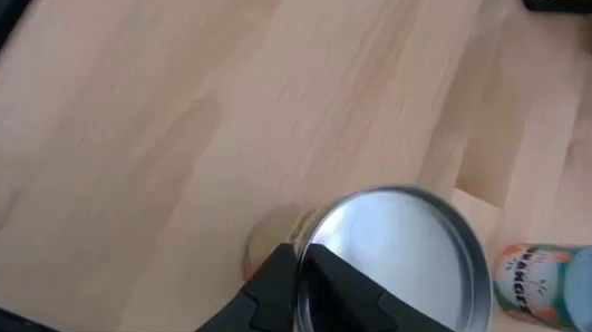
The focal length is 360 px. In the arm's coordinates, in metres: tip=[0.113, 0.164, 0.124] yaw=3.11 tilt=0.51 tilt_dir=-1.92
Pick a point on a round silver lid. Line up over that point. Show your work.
Round silver lid: pixel (405, 263)
Spot straight below the gripper: (260, 248)
Gap right in the picture ≈ 0.036 m
Gap up in the picture ≈ -0.003 m
Picture right, in the arm's axes = (cos(yaw), sin(yaw)) = (cos(3.11), sin(3.11)) = (-1.000, 0.032)
Picture up, in the arm's axes = (-sin(yaw), cos(yaw)) = (-0.032, -1.000)
Move = gap right × picture right + gap up × picture up = 0.036 × (-1.000, 0.032) + (-0.003) × (-0.032, -1.000) = (-0.036, 0.004) m
Target = tip + move = (0.113, 0.164) + (-0.036, 0.004) = (0.077, 0.168) m
Length of the move = √((-0.036)² + 0.004²) = 0.036 m
Lined up before the move (within 0.02 m)? 0.036 ≥ 0.02, so no
